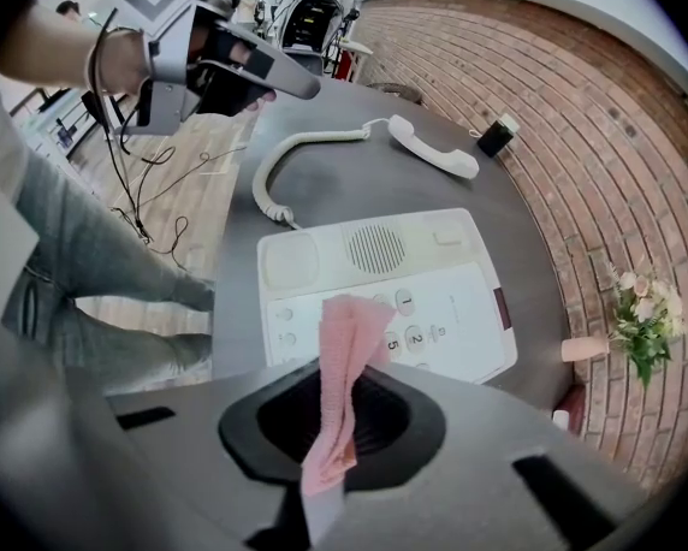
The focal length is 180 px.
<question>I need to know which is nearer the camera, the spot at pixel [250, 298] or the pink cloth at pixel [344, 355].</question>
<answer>It's the pink cloth at pixel [344, 355].</answer>
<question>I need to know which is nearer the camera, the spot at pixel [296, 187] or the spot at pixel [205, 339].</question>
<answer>It's the spot at pixel [296, 187].</answer>
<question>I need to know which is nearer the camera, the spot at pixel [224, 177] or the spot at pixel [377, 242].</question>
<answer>It's the spot at pixel [377, 242].</answer>
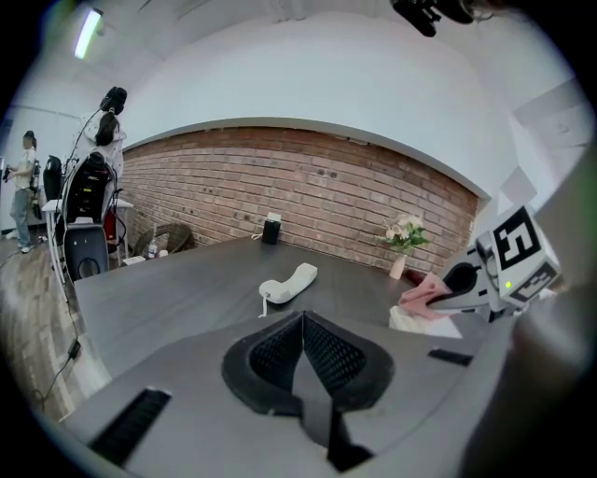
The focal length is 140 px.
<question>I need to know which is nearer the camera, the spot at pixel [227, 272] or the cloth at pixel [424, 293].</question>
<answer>It's the cloth at pixel [424, 293].</answer>
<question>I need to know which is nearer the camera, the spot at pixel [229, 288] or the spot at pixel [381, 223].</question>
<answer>It's the spot at pixel [229, 288].</answer>
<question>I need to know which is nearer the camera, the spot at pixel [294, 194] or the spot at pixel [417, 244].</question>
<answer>It's the spot at pixel [417, 244].</answer>
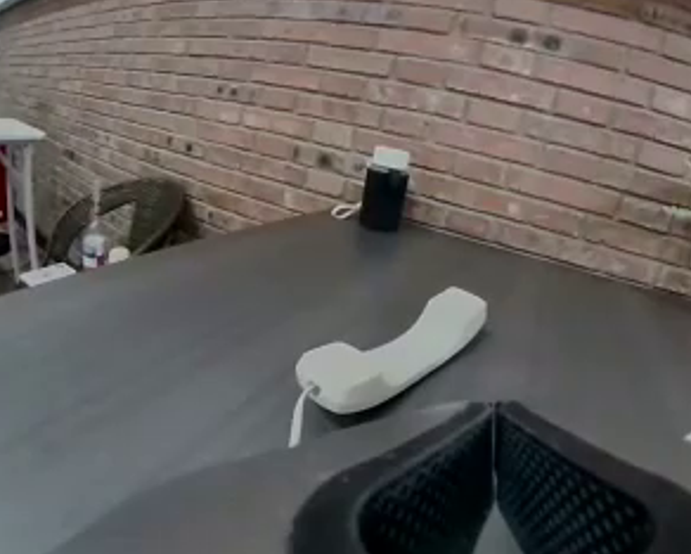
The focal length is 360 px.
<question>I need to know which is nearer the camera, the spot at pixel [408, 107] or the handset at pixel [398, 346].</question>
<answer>It's the handset at pixel [398, 346].</answer>
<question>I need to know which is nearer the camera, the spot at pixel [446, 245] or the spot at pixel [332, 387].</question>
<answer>It's the spot at pixel [332, 387].</answer>
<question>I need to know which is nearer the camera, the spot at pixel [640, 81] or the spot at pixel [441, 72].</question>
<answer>It's the spot at pixel [640, 81].</answer>
